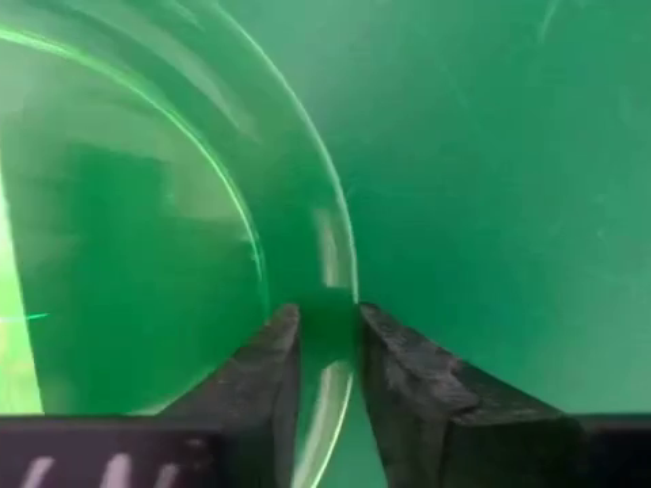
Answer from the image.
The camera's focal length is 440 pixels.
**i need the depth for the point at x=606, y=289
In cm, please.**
10.7 cm or so.

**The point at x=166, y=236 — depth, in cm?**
The point at x=166, y=236 sits about 10.5 cm away.

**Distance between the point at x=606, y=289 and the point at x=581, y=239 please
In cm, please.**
approx 1.4 cm

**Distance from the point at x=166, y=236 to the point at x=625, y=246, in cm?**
10.8 cm

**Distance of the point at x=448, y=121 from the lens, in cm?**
Roughly 10.2 cm.

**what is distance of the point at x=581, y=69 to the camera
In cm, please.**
It's about 10.2 cm away.

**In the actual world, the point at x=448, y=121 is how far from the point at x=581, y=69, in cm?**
Around 3.1 cm, point to point.

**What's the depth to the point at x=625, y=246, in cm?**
I'd estimate 10.7 cm.

